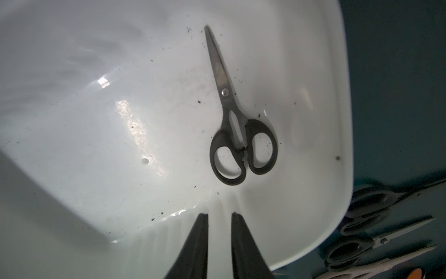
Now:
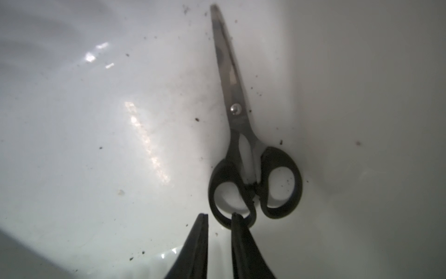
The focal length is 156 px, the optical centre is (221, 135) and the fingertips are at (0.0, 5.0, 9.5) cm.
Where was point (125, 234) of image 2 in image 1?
[148, 197]
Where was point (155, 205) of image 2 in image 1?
[170, 171]
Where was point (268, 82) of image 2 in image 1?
[246, 73]
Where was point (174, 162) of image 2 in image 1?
[184, 135]
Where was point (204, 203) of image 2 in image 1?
[208, 166]
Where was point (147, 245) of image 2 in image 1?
[165, 206]
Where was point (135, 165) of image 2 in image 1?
[155, 139]
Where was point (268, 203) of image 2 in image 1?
[254, 164]
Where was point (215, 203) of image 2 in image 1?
[216, 165]
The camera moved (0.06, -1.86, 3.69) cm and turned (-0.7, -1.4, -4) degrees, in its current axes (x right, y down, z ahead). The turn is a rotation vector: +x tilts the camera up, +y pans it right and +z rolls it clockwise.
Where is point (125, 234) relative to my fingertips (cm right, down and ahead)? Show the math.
Match in image 1: (148, 197)
Lens distortion: small
Without the rotation = (148, 197) rotated by (0.7, 1.4, 4) degrees = (149, 189)
Shift in y = 189 − 234 = -45 px
Pixels from centre = 189 − 135 = 54 px
Depth = (focal length × move down − pixels from centre × move ahead) / shift = (156 × (-1.86) − 54 × 3.69) / (-45) = (-290.16 − 199.26) / (-45) = -489.42 / (-45) = 10.9 cm
Right of the camera ≈ -6.7 cm
Down from the camera ≈ 6.5 cm
Offset = (right, down, depth) − fingertips = (-6.7, 6.5, 10.9) − (0.0, 5.0, 9.5) = (-6.7, 1.5, 1.4) cm
Would the fingertips close on that exact spot? no
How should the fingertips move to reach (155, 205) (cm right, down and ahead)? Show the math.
Match in image 1: (170, 171)
Lens distortion: small
Without the rotation = (170, 171) rotated by (0.7, 1.4, 4) degrees = (172, 165)
Shift in y = 165 − 205 = -40 px
Pixels from centre = 165 − 135 = 30 px
Depth = (focal length × move down − pixels from centre × move ahead) / shift = (156 × (-1.86) − 30 × 3.69) / (-40) = (-290.16 − 110.7) / (-40) = -400.86 / (-40) = 10.0 cm
Right of the camera ≈ -4.2 cm
Down from the camera ≈ 4.2 cm
Offset = (right, down, depth) − fingertips = (-4.2, 4.2, 10.0) − (0.0, 5.0, 9.5) = (-4.2, -0.8, 0.5) cm
Would the fingertips close on that exact spot? maybe
